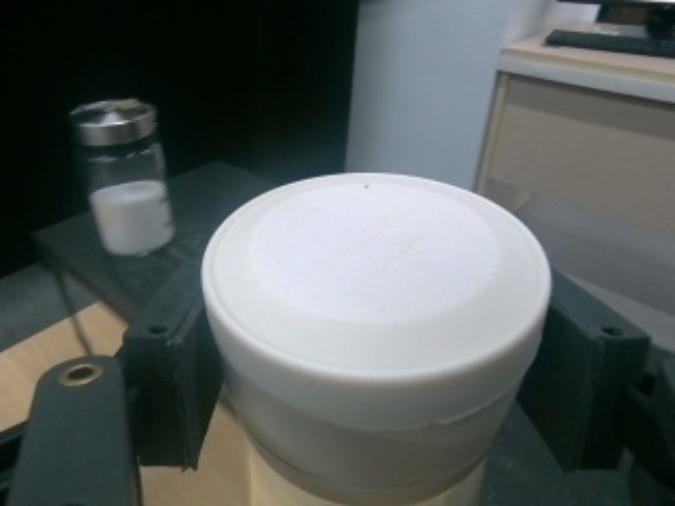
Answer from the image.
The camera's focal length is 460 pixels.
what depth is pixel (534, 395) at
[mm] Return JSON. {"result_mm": 94}
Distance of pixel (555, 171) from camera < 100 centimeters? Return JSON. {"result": false}
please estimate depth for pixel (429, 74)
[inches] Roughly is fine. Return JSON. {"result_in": 66}
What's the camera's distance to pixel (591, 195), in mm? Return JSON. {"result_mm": 1506}
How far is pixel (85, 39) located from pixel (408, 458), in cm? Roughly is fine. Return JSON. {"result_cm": 144}
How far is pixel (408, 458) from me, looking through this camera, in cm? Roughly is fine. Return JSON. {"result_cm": 7}
